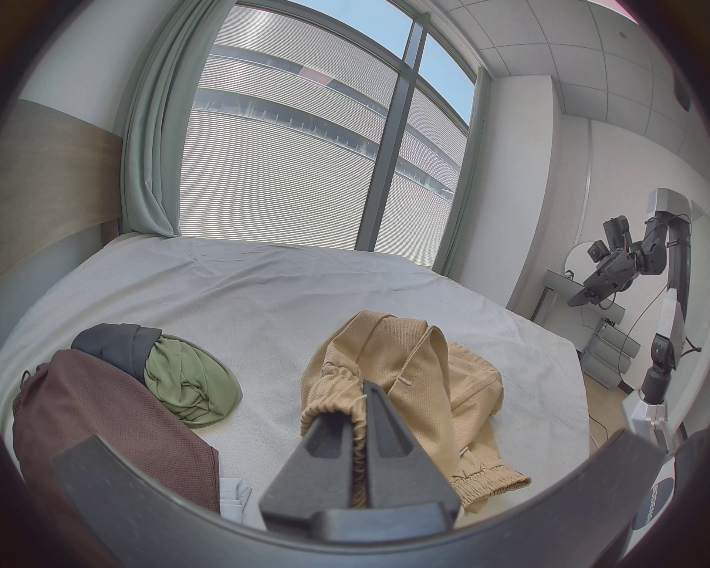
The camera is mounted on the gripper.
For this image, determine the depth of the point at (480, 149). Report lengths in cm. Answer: It's roughly 160.8 centimeters from the lens.
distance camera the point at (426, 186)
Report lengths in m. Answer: The camera is 1.637 meters from the point at (426, 186).
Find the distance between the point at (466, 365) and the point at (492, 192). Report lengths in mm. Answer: Roughly 2125 millimeters in a straight line.
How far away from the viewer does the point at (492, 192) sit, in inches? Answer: 63.3 inches.
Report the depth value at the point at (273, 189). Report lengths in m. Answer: About 1.046 meters from the camera.
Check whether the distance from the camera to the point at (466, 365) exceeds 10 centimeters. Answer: yep
